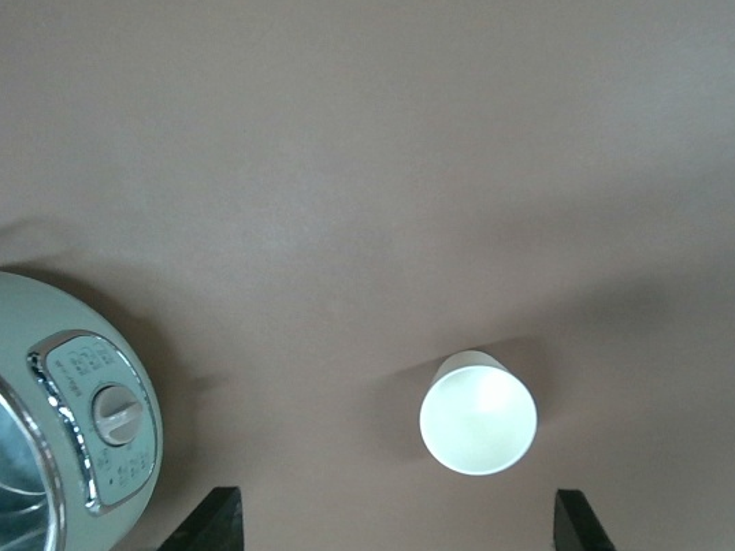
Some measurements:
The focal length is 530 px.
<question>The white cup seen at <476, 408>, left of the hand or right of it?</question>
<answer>right</answer>
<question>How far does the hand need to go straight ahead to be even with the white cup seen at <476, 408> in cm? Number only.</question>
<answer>19</answer>
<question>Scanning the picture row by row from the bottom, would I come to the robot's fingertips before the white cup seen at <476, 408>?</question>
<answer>yes</answer>
